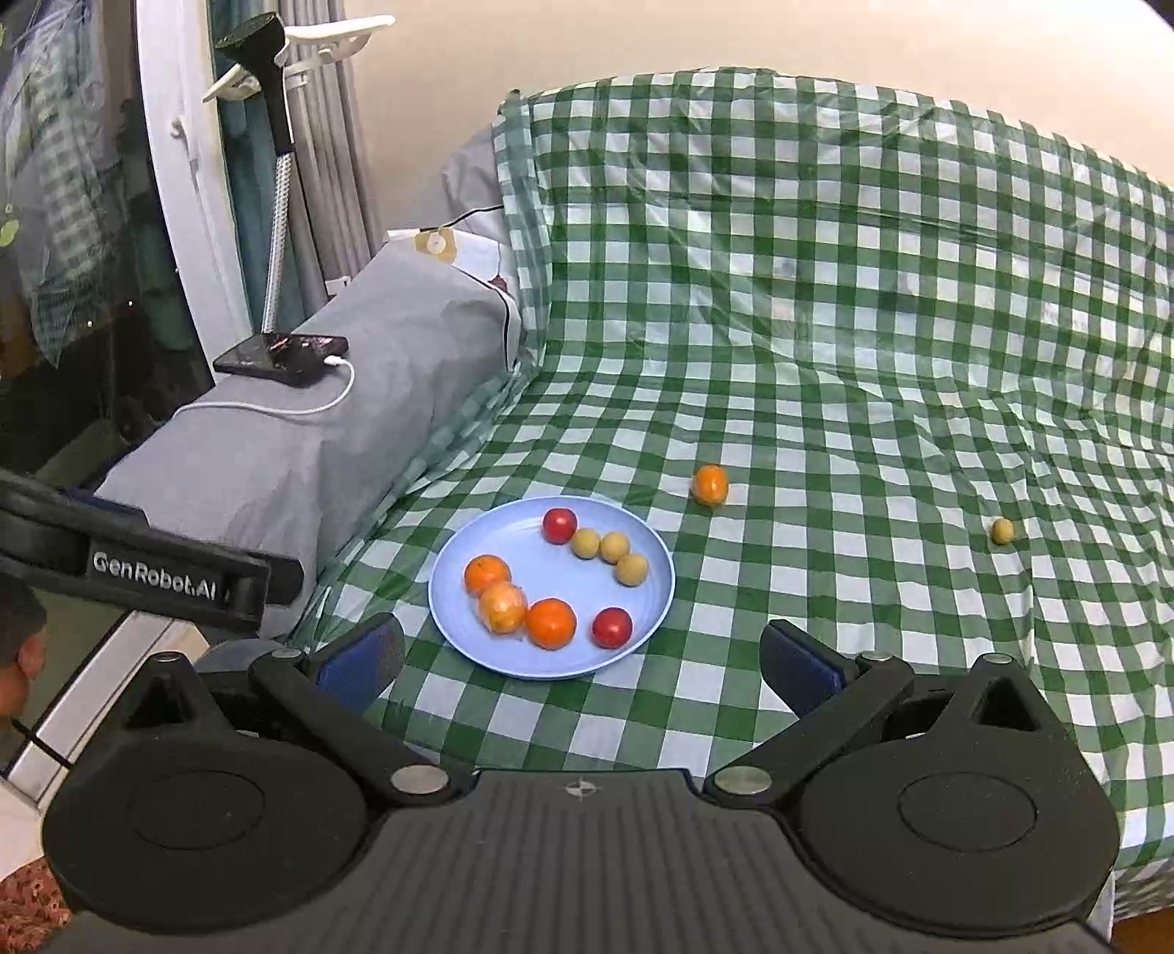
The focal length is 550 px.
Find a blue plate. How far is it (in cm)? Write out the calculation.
Location: (544, 568)
Edge pixels: (428, 587), (673, 587)
Size in pixels = 673 - 428 = 245 px
Actual size ~ 19.8 cm
Distance from the camera = focal length * actual size / size in pixels = 550 * 19.8 / 245 = 44.4 cm
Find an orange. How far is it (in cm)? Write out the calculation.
Location: (552, 621)
Edge pixels: (542, 599), (560, 647)
Size in pixels = sqrt((560 - 542)**2 + (647 - 599)**2) = 51 px
Actual size ~ 3.8 cm
Distance from the camera = focal length * actual size / size in pixels = 550 * 3.8 / 51 = 41.0 cm
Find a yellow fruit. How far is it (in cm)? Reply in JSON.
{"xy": [613, 544], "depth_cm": 47.0}
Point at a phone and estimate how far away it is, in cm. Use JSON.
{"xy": [291, 359], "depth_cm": 46.3}
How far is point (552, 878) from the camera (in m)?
0.043
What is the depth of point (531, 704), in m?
0.373
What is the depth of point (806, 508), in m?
0.517
